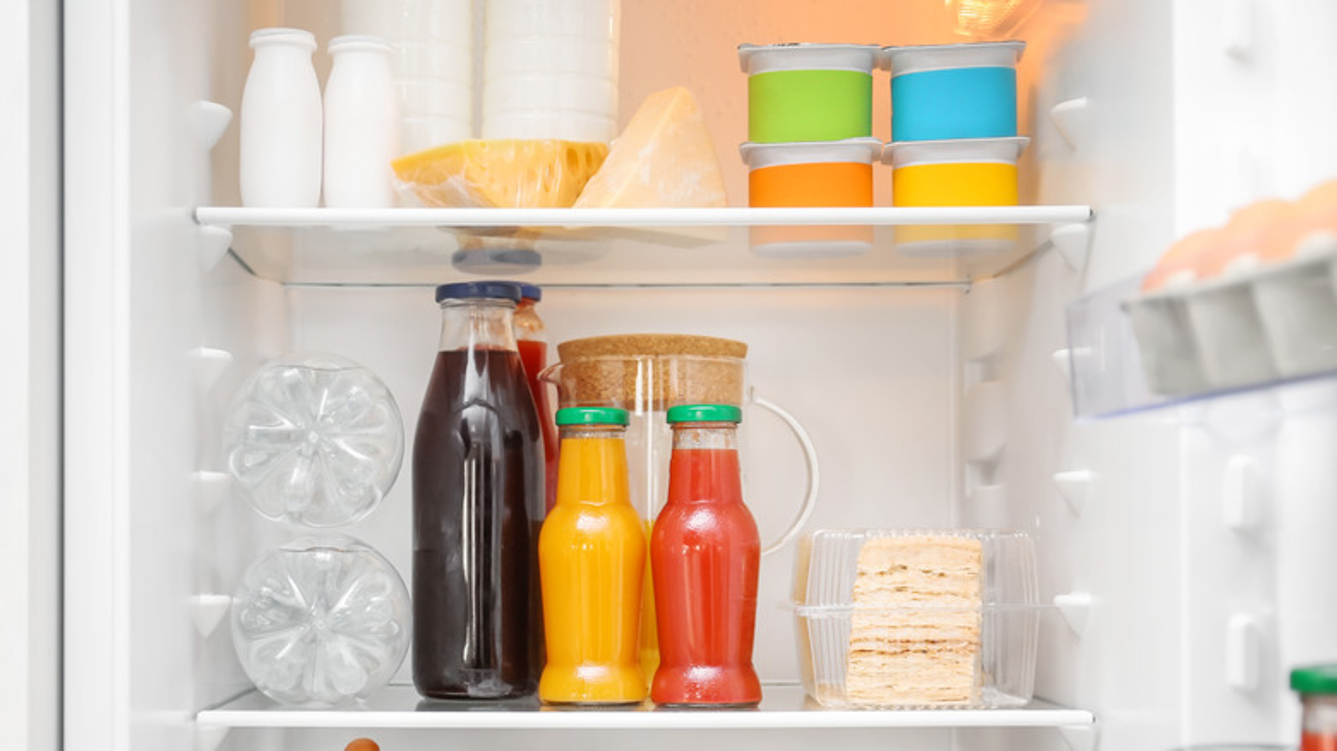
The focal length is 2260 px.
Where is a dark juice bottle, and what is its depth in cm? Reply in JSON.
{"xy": [475, 506], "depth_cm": 132.5}
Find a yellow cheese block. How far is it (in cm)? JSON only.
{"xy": [501, 172], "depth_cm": 132.0}
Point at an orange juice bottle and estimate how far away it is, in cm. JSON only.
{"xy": [593, 568], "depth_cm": 129.3}
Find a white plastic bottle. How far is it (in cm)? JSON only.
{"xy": [281, 122], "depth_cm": 131.7}
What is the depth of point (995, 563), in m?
1.31
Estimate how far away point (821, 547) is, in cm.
131.6
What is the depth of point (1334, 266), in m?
0.86
